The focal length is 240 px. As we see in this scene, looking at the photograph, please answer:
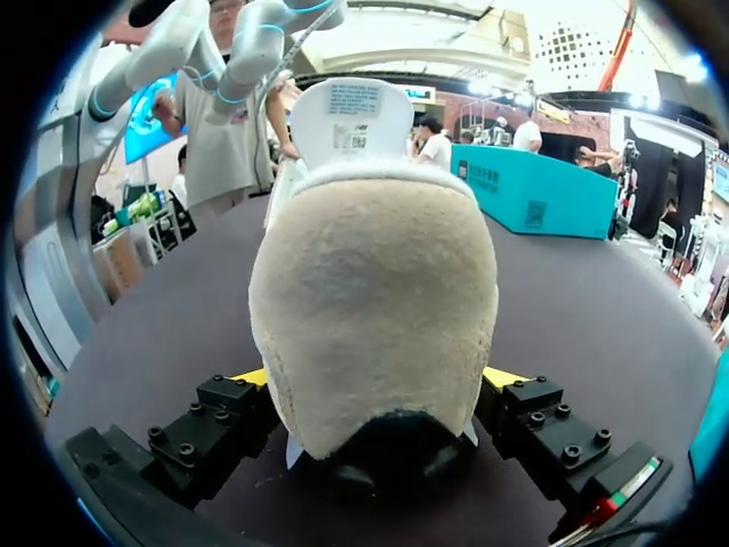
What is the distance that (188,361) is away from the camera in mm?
137

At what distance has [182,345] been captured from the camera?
151 mm

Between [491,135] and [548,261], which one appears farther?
[491,135]

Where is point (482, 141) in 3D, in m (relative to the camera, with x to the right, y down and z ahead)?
(1.996, -2.726, 3.858)

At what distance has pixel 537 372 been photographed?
13.2 cm

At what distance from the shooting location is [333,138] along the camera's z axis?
0.406ft

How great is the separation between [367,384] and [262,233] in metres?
0.395

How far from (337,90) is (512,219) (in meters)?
0.352

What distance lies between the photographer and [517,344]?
156mm

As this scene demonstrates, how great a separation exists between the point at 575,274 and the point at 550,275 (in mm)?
52

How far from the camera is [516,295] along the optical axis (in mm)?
208

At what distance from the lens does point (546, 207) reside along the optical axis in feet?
1.070

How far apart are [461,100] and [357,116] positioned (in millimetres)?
6462

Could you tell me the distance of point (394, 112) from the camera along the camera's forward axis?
0.119 m

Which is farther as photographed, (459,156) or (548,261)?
(459,156)

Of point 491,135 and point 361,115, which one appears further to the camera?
point 491,135

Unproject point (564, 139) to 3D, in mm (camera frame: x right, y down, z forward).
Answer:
(4351, -3339, 3690)

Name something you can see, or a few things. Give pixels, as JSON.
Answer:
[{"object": "shoe", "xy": [376, 302]}]
